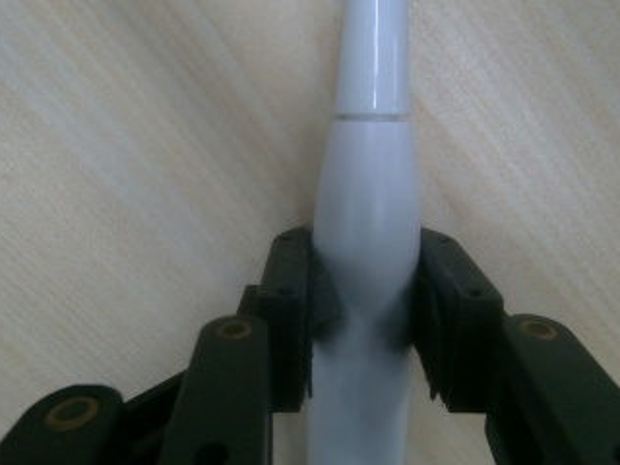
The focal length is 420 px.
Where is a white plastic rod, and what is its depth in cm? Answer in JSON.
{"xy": [365, 221], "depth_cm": 8.0}
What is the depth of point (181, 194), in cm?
10.7
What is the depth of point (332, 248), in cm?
8.4
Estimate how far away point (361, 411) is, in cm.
8.9
